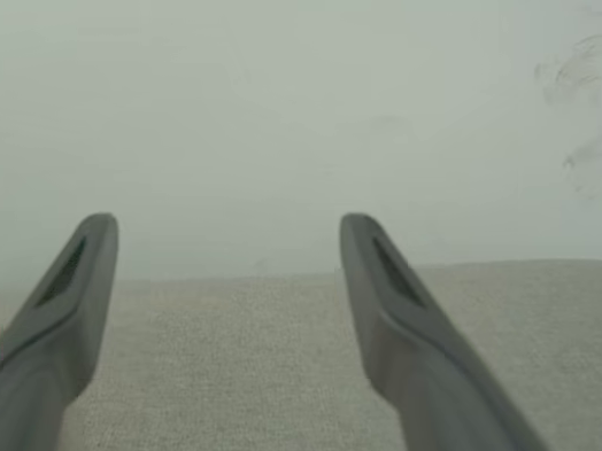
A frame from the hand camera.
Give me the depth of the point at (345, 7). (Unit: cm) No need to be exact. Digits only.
55
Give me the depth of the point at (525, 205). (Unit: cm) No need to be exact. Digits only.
65
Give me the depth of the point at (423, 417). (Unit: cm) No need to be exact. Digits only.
8
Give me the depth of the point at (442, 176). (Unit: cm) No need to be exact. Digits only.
63
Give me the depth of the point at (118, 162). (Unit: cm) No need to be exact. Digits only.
59
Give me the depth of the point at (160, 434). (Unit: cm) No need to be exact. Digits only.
29
